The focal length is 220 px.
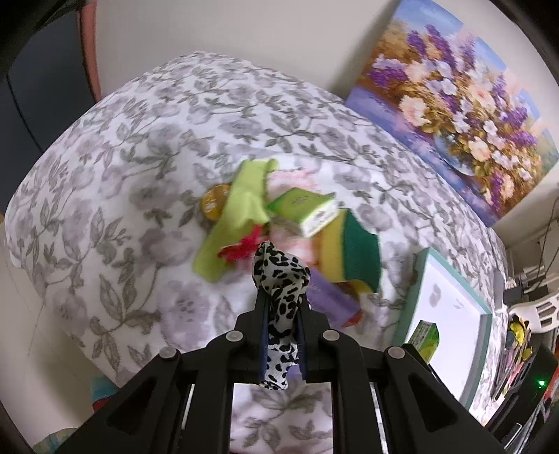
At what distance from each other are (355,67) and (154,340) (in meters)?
0.670

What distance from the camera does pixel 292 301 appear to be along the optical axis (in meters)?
0.106

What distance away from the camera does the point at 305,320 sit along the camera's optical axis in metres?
0.088

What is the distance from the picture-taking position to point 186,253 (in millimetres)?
226

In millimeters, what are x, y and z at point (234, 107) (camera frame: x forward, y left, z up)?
(342, 82, 249)

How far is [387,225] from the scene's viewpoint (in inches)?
12.30

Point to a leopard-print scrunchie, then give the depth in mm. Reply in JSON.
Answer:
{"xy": [280, 279], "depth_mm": 117}

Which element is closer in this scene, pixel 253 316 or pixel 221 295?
pixel 253 316

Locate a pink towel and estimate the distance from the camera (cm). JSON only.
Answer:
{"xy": [297, 244], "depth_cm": 20.1}

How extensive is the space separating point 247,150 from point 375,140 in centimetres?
29.8

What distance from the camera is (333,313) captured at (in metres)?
0.186

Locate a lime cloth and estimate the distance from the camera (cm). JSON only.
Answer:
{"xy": [241, 210], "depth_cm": 23.8}

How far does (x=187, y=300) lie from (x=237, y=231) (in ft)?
0.310

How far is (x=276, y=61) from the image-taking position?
0.444 metres

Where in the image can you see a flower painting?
(461, 101)

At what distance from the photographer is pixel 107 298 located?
7.14 inches

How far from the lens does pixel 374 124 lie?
0.432m

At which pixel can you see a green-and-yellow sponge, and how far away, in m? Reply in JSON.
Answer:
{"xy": [353, 251], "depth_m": 0.197}

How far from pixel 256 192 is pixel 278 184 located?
1.35 inches

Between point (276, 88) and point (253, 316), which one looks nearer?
point (253, 316)

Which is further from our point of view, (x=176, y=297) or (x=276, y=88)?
(x=276, y=88)

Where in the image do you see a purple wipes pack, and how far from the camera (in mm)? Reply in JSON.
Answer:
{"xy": [332, 300], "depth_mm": 190}

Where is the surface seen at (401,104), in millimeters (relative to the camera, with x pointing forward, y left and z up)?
(367, -287, 316)
